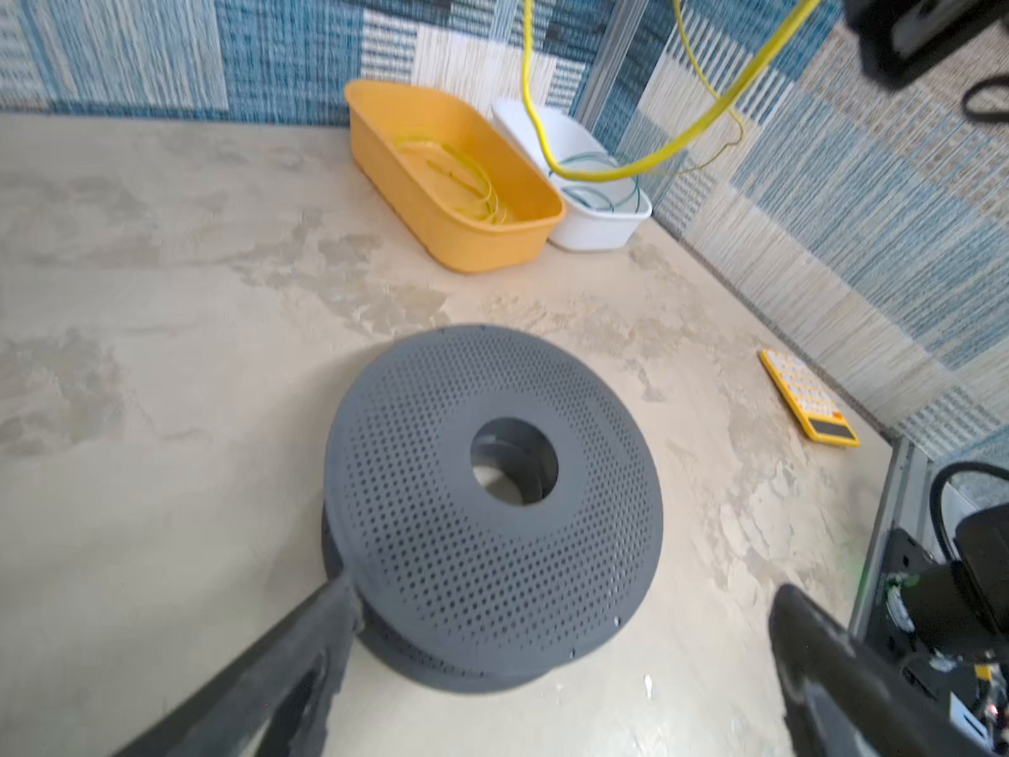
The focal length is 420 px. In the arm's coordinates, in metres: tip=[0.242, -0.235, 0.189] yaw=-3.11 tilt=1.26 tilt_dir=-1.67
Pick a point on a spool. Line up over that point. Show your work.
Spool: at (492, 524)
Spot straight below the gripper: (420, 720)
Offset right in the image ≈ 0.010 m
Offset up in the image ≈ 0.070 m
Image right, in the arm's axes = (cos(yaw), sin(yaw)) = (cos(-3.11), sin(-3.11)) = (-1.000, -0.032)
Image up, in the arm's axes = (-sin(yaw), cos(yaw)) = (0.032, -1.000)
Move = offset right × image right + offset up × image up = 0.010 × (-1.000, -0.032) + 0.070 × (0.032, -1.000) = (-0.008, -0.070) m
Goal = tip + move = (0.242, -0.235) + (-0.008, -0.070) = (0.234, -0.305) m
Length of the move = √((-0.008)² + (-0.070)²) = 0.070 m
Lined up before the move (within 0.02 m)? 0.070 ≥ 0.02, so no
